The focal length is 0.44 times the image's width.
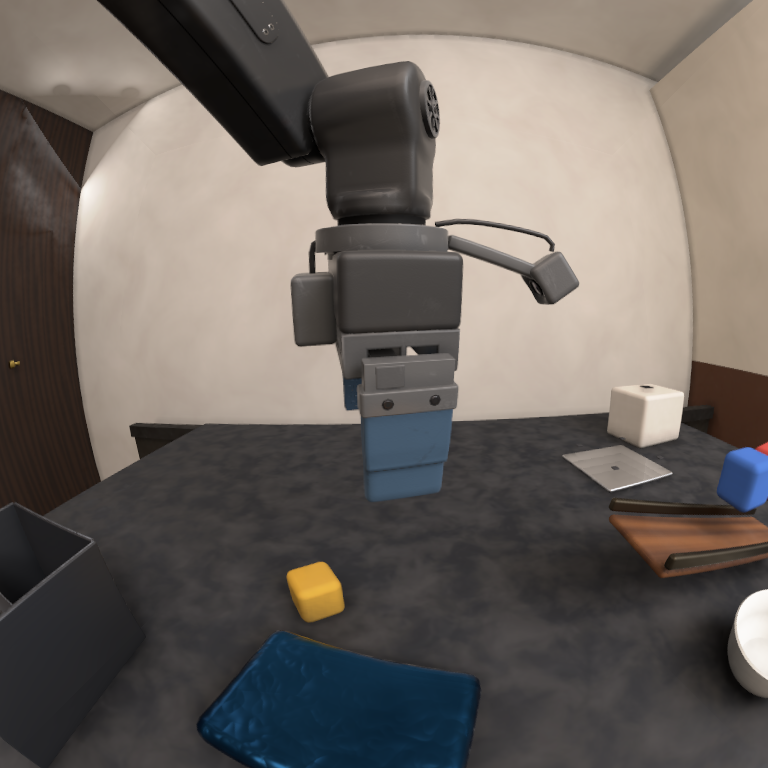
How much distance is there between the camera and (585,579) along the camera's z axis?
28.1 centimetres

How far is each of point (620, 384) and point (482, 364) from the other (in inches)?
24.11

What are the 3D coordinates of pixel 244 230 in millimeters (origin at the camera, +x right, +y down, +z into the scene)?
(-538, -591, 1136)

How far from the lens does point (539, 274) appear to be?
6.51 inches

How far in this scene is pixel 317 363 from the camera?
1208mm

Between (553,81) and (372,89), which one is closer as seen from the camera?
(372,89)

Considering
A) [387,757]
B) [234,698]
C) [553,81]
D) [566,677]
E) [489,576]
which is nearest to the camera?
[387,757]

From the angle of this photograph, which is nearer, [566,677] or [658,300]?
[566,677]

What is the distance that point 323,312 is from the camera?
0.530 feet

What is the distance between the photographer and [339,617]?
273mm

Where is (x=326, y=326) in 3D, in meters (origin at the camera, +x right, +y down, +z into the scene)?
(-0.029, -0.029, 0.165)

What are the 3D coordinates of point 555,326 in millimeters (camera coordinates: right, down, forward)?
(631, -212, 1124)

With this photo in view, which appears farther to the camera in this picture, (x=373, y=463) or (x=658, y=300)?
(x=658, y=300)

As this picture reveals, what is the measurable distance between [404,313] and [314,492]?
0.475 metres

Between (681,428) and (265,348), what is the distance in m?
1.392

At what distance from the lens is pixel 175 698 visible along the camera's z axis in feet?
0.490

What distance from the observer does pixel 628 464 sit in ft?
1.696

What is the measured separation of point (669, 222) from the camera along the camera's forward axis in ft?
3.257

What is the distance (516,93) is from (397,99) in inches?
57.72

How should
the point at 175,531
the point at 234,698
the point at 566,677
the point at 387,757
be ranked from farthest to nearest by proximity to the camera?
the point at 175,531, the point at 566,677, the point at 234,698, the point at 387,757

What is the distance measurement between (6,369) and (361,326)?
1823 mm

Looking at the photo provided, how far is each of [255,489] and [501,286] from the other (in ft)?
3.307

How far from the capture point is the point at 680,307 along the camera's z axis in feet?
3.466
